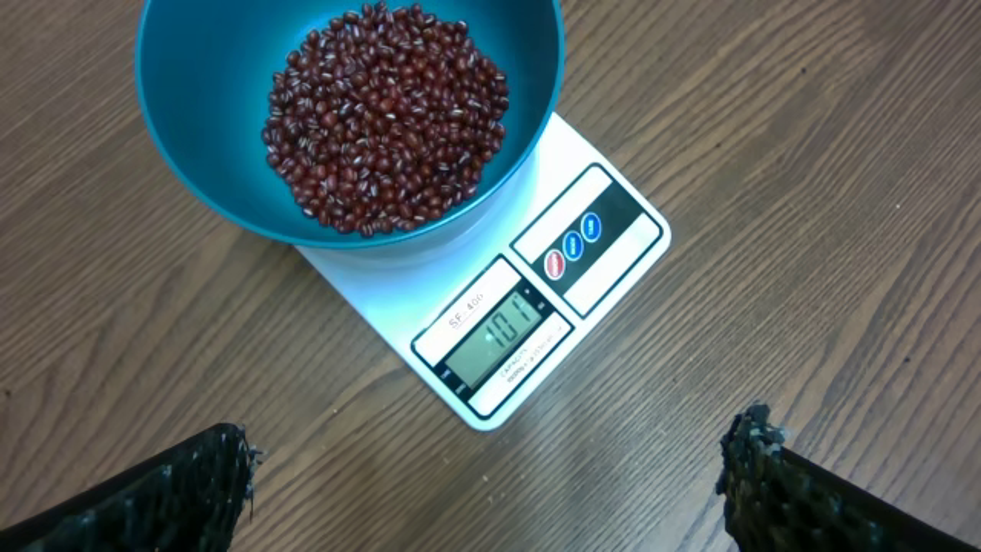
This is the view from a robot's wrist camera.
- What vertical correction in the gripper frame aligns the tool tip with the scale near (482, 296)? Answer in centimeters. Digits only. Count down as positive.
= +5.1
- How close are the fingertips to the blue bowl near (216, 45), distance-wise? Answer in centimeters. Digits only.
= 23.1
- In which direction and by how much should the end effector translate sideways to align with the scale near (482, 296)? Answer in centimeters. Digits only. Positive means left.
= +0.5
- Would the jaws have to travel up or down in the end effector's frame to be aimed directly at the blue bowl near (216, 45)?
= up
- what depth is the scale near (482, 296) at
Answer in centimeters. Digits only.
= 25.9
